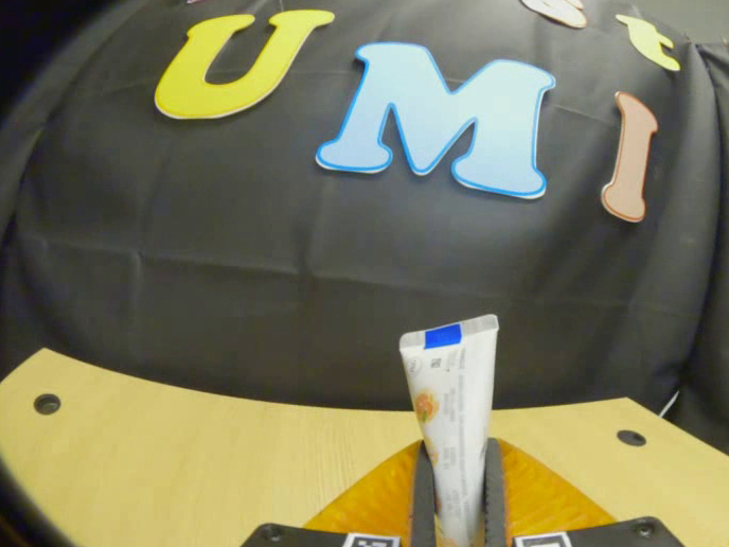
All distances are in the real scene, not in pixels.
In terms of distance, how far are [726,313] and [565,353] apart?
1.870 feet

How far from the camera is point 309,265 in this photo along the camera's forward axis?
1.938 feet

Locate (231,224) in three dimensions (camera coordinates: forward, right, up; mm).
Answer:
(581, -246, 102)

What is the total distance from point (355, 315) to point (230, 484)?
1.263ft

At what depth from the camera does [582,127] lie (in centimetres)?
58.8

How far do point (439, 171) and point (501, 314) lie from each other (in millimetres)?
335

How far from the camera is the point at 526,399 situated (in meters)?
0.62

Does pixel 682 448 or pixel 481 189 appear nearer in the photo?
pixel 682 448

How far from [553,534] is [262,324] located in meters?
0.58

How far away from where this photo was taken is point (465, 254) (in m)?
0.61

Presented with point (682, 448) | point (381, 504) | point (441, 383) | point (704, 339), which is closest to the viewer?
point (381, 504)

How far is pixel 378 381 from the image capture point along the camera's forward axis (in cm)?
60.1

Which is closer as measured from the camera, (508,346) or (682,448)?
(682,448)

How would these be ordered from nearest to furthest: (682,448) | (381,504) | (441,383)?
1. (381,504)
2. (441,383)
3. (682,448)

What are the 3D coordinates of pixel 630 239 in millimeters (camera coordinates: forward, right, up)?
(608, 606, 109)

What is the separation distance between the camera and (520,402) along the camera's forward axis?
615 millimetres

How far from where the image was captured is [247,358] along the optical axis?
586mm

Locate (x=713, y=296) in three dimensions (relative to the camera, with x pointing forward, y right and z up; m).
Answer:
(0.583, 0.981, -0.048)

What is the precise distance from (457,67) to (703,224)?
852 mm

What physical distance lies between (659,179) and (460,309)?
0.67m

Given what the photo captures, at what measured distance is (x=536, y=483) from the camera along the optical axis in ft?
0.26

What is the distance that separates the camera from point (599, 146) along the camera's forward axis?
59.3 centimetres

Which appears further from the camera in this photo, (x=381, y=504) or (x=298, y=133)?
(x=298, y=133)
